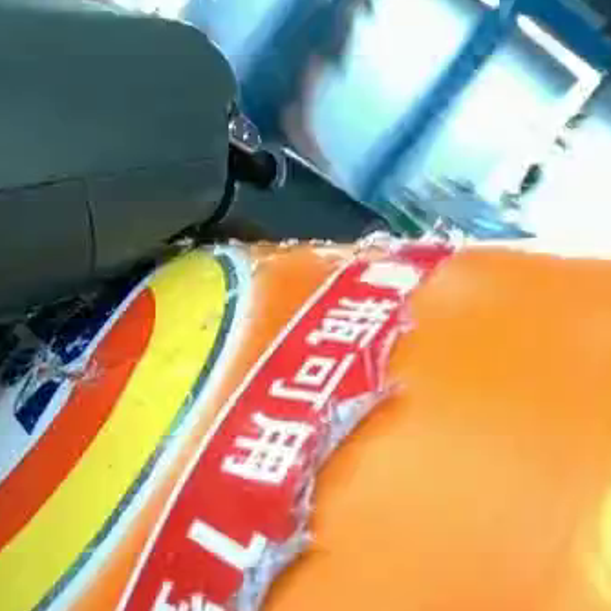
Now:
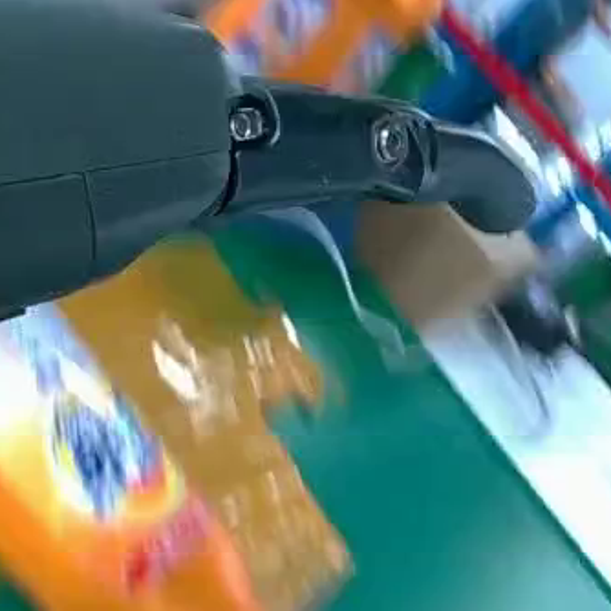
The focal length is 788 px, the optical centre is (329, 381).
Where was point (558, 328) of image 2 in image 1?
hidden
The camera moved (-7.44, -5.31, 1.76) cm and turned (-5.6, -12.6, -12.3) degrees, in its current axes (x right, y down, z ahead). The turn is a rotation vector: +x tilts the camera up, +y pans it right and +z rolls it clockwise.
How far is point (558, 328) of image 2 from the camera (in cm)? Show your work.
In image 1: hidden, so can't triangulate
Depth by eye ≈ 108.0 cm
